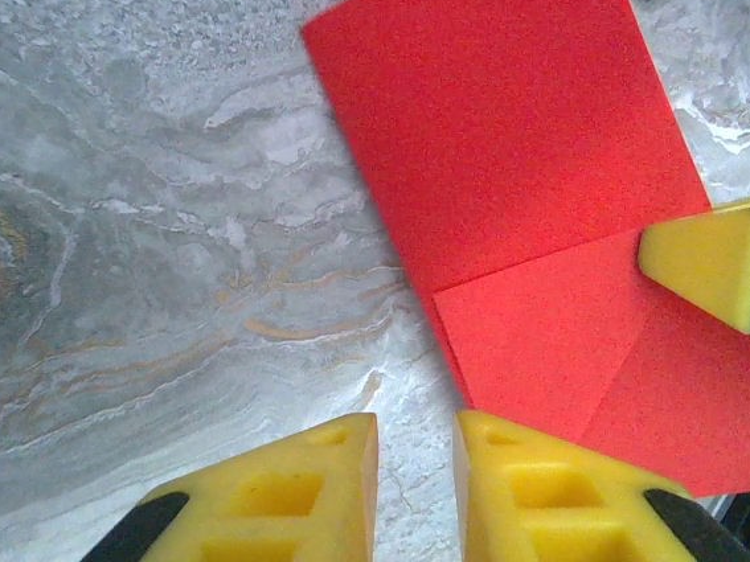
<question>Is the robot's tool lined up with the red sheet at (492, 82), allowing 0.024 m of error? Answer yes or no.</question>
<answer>no</answer>
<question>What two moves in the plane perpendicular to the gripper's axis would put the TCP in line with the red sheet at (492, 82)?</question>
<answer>right: 0.025 m / up: 0.047 m</answer>
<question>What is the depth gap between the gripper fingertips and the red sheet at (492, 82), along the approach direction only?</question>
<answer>~0.104 m</answer>
